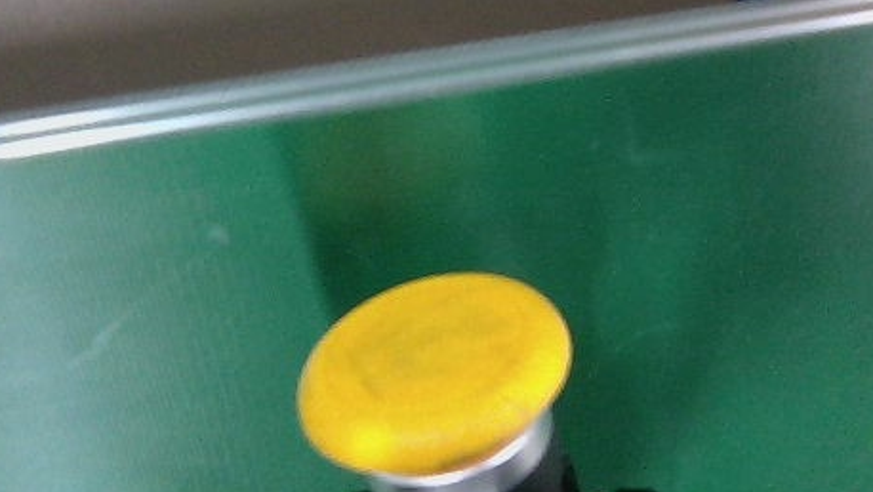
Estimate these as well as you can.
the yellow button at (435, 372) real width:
1.7 inches
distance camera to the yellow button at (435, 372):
5.4 inches
